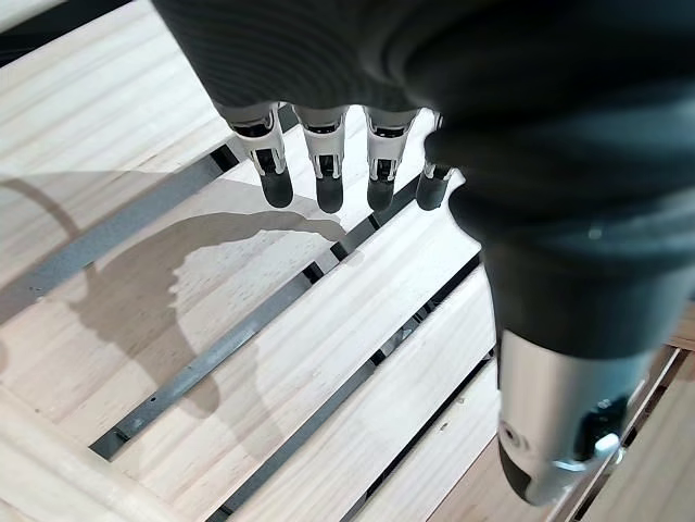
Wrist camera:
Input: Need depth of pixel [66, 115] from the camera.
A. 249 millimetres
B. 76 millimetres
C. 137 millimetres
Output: C.
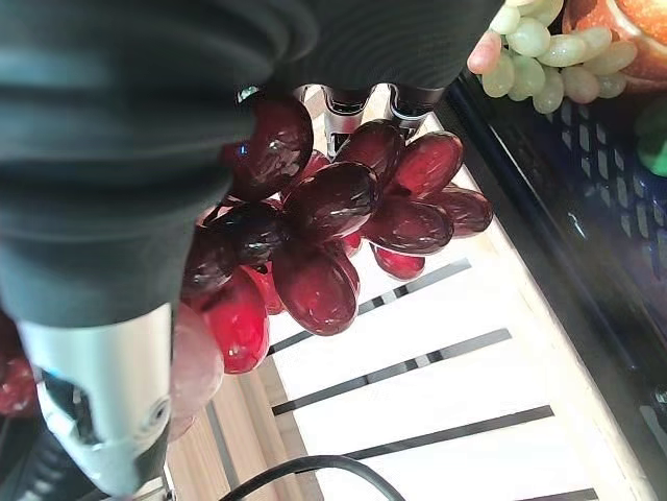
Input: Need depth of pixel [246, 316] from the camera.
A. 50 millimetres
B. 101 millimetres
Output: B.
